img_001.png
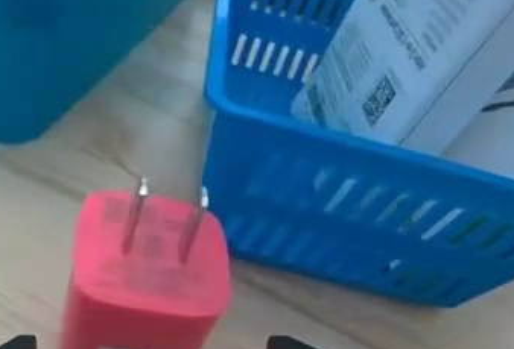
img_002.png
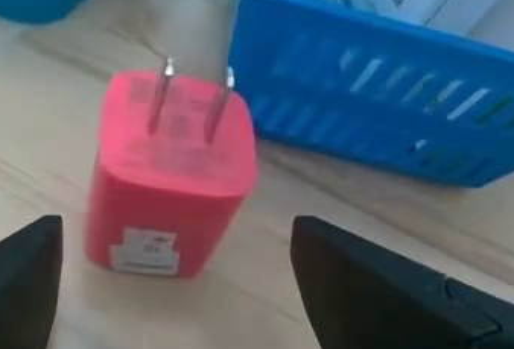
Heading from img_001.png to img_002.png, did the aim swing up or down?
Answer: down
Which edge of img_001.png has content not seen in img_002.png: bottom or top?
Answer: top
